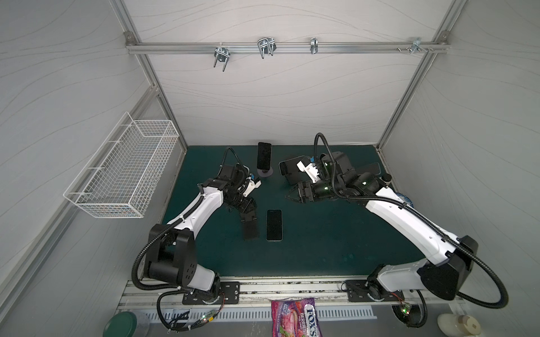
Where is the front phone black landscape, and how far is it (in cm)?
(274, 218), 93.7 cm
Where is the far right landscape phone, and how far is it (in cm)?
(374, 169), 93.9 cm
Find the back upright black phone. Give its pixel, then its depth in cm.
(263, 161), 106.7 cm
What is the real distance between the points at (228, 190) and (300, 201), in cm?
22.9
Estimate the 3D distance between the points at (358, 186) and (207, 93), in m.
0.836
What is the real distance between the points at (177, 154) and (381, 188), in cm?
111.5
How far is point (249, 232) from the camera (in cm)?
89.7
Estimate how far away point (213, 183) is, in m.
0.638
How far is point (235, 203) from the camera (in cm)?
74.9
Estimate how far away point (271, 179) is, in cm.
112.1
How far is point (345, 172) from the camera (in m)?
0.560
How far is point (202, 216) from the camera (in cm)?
51.4
